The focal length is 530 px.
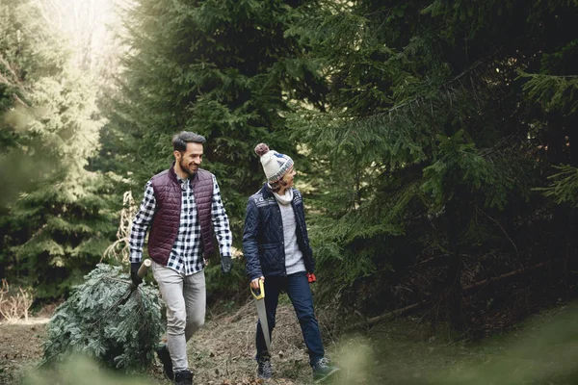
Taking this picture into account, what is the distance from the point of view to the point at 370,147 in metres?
5.13

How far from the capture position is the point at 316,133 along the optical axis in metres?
5.14

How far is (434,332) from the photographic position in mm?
5906

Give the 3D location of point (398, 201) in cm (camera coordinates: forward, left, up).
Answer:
(561, -116, -10)

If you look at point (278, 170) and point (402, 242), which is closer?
point (278, 170)

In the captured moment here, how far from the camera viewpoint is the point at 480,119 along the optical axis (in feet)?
18.0

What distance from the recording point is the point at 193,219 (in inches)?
187

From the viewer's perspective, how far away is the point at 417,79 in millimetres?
5184

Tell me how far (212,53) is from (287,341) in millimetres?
5251

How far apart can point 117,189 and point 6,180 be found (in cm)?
610

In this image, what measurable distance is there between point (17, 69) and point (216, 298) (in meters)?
10.7

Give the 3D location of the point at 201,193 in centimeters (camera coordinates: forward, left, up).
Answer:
(479, 79, -1)

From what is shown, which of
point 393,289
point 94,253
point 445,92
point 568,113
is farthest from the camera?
point 94,253

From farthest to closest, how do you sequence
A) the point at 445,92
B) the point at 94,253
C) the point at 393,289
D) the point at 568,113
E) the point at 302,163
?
the point at 94,253 > the point at 302,163 > the point at 393,289 > the point at 445,92 > the point at 568,113

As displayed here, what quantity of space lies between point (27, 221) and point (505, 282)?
1360cm

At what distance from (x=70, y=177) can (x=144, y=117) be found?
6.52 m

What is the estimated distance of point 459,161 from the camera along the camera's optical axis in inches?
176

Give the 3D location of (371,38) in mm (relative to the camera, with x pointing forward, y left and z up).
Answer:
(5492, -855, 1605)

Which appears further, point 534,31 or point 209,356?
point 209,356

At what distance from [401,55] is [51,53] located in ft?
41.9

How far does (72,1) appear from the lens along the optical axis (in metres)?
20.0

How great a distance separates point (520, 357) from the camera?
235 cm

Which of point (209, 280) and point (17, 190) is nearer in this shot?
point (209, 280)
